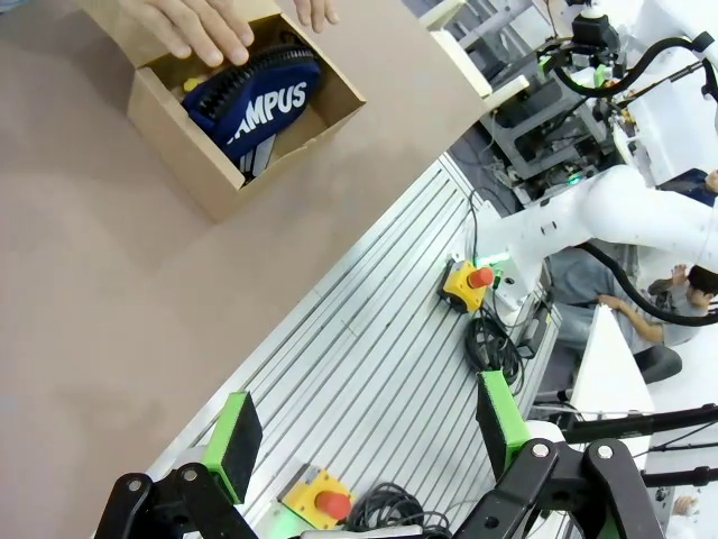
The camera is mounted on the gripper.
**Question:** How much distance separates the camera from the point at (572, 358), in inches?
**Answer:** 86.9 inches

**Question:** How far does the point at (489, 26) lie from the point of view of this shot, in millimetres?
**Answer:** 1929 millimetres

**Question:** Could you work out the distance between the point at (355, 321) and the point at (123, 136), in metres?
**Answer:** 0.458 metres

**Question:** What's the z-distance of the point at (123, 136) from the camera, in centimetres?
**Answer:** 39.9 centimetres

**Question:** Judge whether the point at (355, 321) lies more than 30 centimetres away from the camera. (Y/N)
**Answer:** Y

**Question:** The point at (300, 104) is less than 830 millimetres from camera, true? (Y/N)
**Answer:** Y

